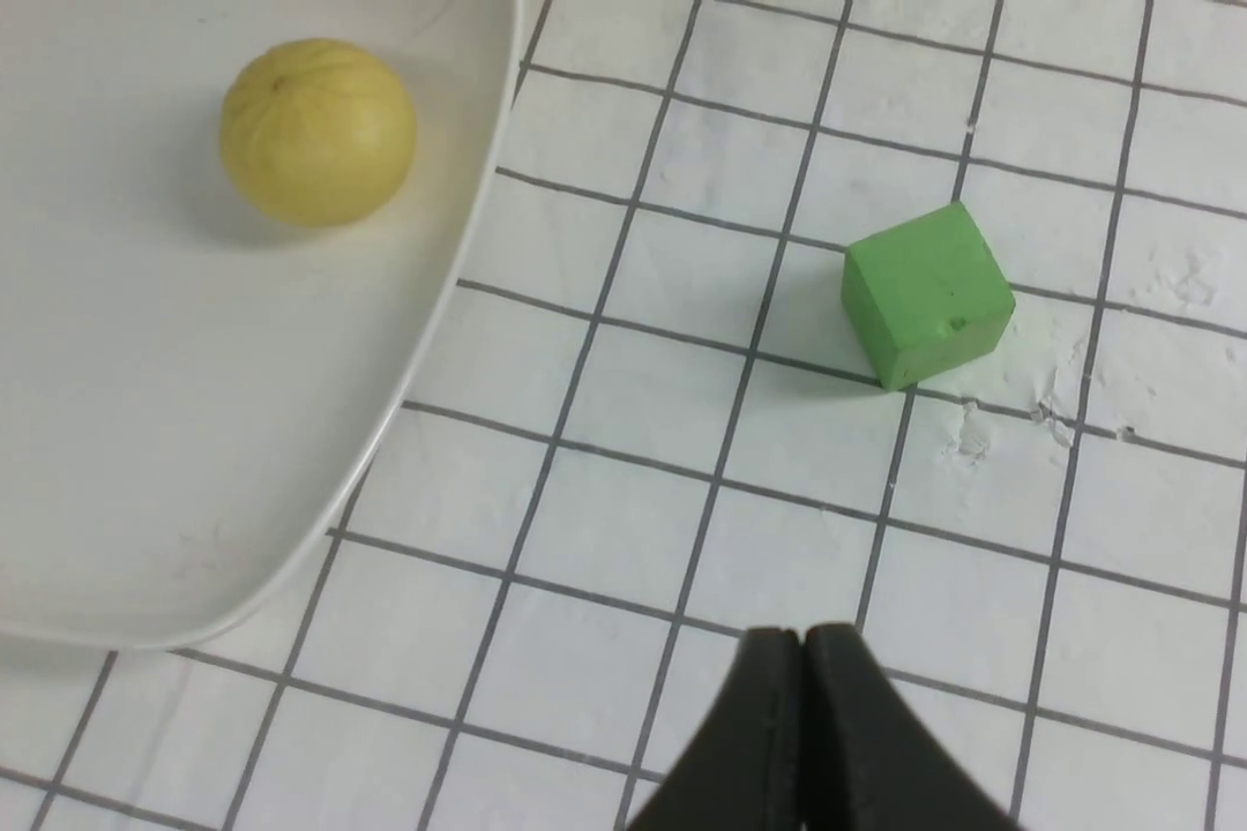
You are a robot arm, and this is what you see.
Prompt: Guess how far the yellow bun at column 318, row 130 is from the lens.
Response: ~28.8 cm

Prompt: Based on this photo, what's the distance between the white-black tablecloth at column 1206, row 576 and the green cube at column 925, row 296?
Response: ~11.0 cm

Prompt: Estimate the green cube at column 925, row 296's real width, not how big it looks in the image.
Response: ~4.6 cm

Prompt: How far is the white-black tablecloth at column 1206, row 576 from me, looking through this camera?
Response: ~29.1 cm

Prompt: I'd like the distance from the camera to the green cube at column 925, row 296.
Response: ~28.0 cm

